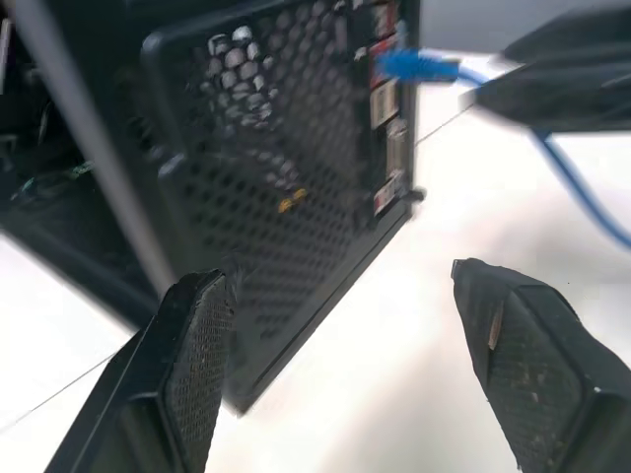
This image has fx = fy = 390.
**Question:** Less than 20 centimetres from the camera: is that where pixel [223, 64] is? (yes/no)
**Answer:** yes

**Question:** Is the camera more than 20 centimetres away from pixel [523, 443]? (yes/no)
**Answer:** no

**Question:** In this picture, how far from the camera is pixel [488, 335], in centimetres?
**Answer:** 8.1

**Question:** How far is it from pixel [488, 335] over to pixel [116, 165], in centimetres?
**Answer:** 10.6

**Question:** Find the distance between pixel [296, 129] and the camera. Use centimetres.
**Answer:** 16.6

**Question:** I need to know: is pixel [165, 250] over 20 centimetres from the camera? (yes/no)
**Answer:** no

